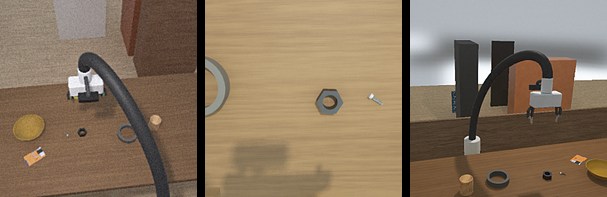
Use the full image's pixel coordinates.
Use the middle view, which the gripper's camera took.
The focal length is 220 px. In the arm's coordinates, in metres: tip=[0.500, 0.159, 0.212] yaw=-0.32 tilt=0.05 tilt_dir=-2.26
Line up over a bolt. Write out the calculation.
Bolt: pixel (374, 98)
Where the gripper would land: (307, 95)
Error right in the picture ≈ 0.115 m
Error up in the picture ≈ -0.007 m
Picture right, in the arm's axes = (cos(yaw), sin(yaw)) = (cos(-0.32), sin(-0.32)) = (0.949, -0.315)
Picture up, in the arm's axes = (-sin(yaw), cos(yaw)) = (0.315, 0.949)
Move = error right * picture right + error up * picture up = 0.115 * (0.949, -0.315) + (-0.007) * (0.315, 0.949) = (0.107, -0.043) m
Goal = tip + move = (0.500, 0.159) + (0.107, -0.043) = (0.607, 0.116) m
Distance to move = sqrt(0.107^2 + (-0.043)^2) = 0.115 m
Lined up before moving (within 0.02 m)? 0.115 >= 0.02, so no
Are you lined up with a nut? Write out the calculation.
Nut: pixel (333, 107)
Where the gripper would land: (307, 95)
Error right in the picture ≈ 0.043 m
Error up in the picture ≈ -0.019 m
Picture right, in the arm's axes = (cos(yaw), sin(yaw)) = (cos(-0.32), sin(-0.32)) = (0.949, -0.315)
Picture up, in the arm's axes = (-sin(yaw), cos(yaw)) = (0.315, 0.949)
Move = error right * picture right + error up * picture up = 0.043 * (0.949, -0.315) + (-0.019) * (0.315, 0.949) = (0.035, -0.032) m
Goal = tip + move = (0.500, 0.159) + (0.035, -0.032) = (0.535, 0.127) m
Distance to move = sqrt(0.035^2 + (-0.032)^2) = 0.047 m
Lined up (within 0.02 m)? 0.047 >= 0.02, so no
